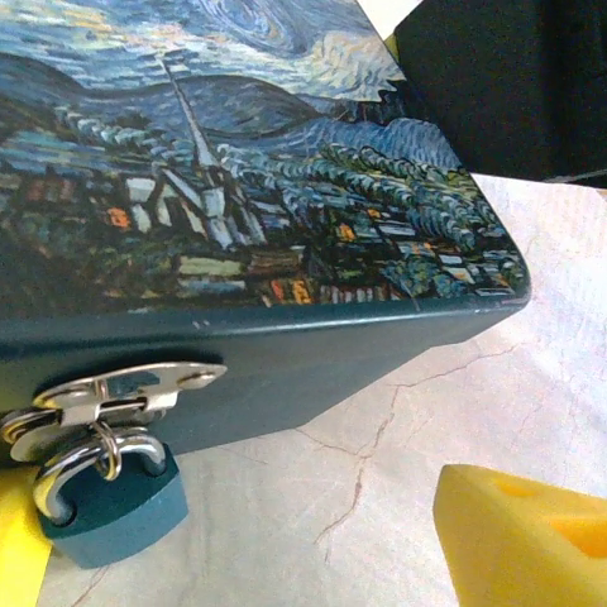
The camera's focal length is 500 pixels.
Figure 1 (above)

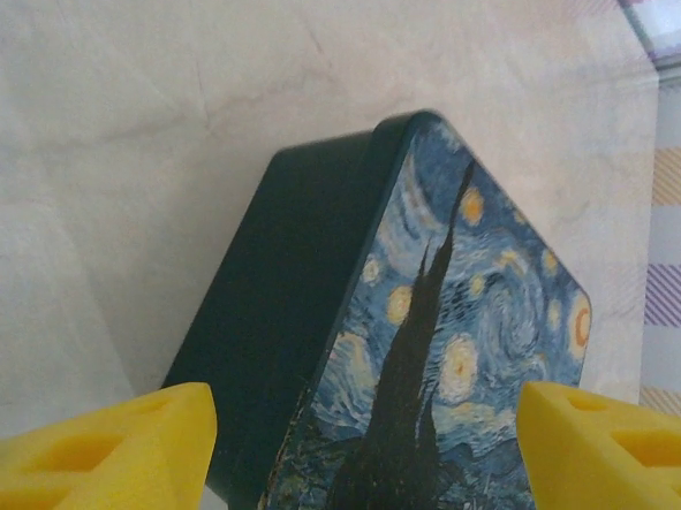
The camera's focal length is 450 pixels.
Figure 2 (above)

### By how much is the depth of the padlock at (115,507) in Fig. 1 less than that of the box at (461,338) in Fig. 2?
0.070 meters

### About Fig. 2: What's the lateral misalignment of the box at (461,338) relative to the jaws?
0.033 meters to the right

